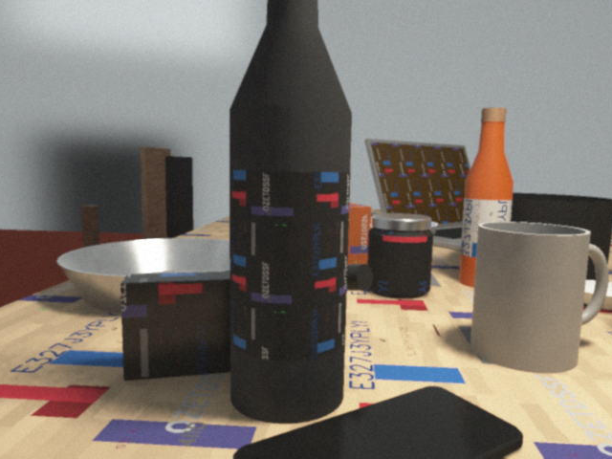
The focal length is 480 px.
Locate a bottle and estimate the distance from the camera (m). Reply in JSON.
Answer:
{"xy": [485, 189], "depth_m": 0.594}

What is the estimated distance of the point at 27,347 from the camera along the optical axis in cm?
40.2

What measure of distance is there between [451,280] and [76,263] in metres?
0.48

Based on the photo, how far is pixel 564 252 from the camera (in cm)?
34.5

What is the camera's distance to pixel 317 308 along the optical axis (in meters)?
0.28

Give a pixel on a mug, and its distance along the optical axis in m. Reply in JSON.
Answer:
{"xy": [534, 295], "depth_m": 0.352}

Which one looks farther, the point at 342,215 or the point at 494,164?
the point at 494,164

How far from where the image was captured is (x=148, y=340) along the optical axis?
341 millimetres

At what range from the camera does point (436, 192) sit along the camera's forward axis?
1160mm

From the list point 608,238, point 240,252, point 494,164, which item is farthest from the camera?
point 608,238

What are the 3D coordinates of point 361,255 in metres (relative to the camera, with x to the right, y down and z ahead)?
(0.082, 0.038, 0.688)

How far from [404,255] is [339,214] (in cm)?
27.9

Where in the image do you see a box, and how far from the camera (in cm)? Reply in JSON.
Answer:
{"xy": [175, 324], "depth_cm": 34.3}

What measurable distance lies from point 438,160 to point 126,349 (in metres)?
1.01

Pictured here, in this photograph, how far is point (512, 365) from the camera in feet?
1.20

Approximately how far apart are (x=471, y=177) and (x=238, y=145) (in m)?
0.42

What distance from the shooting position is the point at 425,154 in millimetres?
1174

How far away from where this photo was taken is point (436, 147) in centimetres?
120.7

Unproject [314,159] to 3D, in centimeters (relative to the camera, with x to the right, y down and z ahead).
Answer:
(0.5, -4.0, 26.8)
